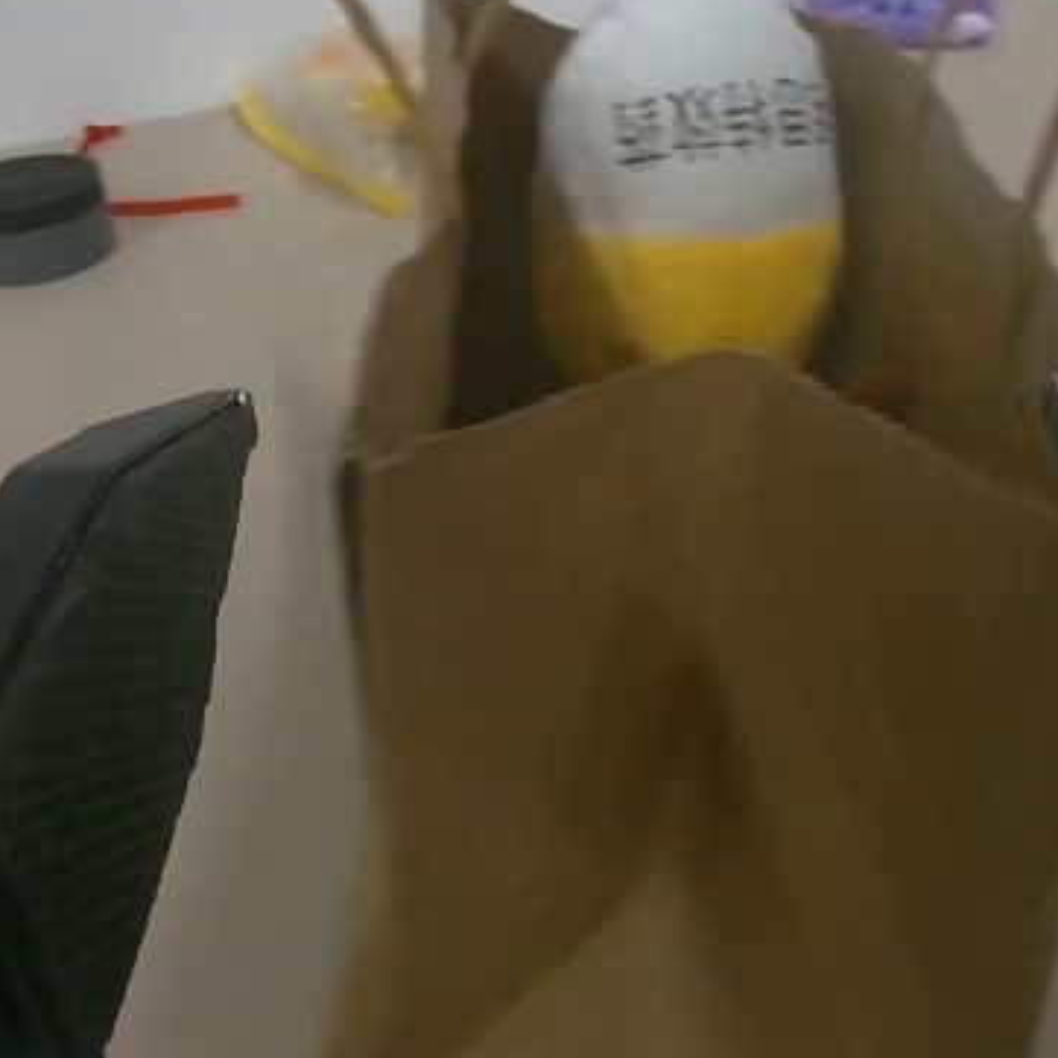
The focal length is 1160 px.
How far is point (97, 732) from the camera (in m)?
0.068
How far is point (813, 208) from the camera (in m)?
0.223
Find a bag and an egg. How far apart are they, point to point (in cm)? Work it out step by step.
Bag: pixel (629, 819), depth ≈ 18.0 cm
Egg: pixel (688, 191), depth ≈ 21.7 cm
Difference in the image plane ≈ 10.5 cm
Depth difference = 21.7 - 18.0 = 3.7 cm
Distance = √(difference in the image plane² + depth difference²) = √(10.5² + 3.7²) = 11.1 cm
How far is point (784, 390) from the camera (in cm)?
13.2
